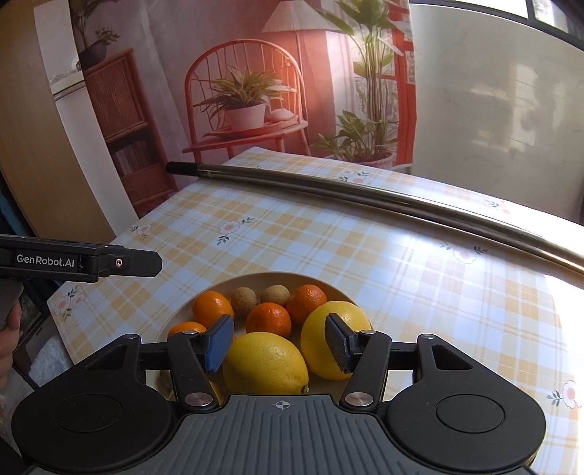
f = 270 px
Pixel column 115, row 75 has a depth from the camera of 643 millimeters.
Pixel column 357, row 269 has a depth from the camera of 303 millimeters.
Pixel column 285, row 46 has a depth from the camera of 722 millimeters.
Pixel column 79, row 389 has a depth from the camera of 50 millimeters.
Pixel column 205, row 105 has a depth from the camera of 810 millimeters.
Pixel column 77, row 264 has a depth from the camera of 124 millimeters.
